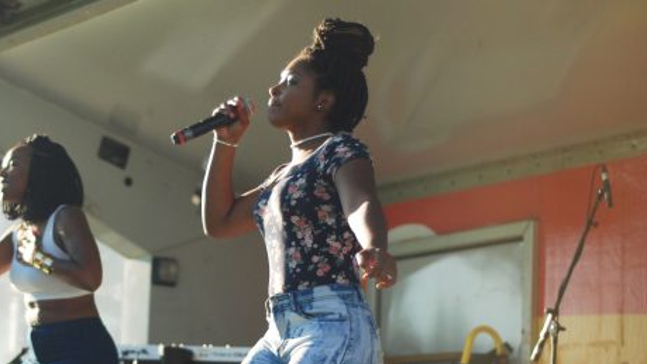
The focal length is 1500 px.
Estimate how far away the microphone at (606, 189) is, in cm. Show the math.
Edges: (603, 166), (609, 208)
True span across the line of sight ~ 19.7 cm
Span in the image = sqrt((609 - 603)**2 + (208 - 166)**2) = 42 px
Depth = focal length * true span / span in the image = 1500 * 19.7 / 42 = 703.6 cm
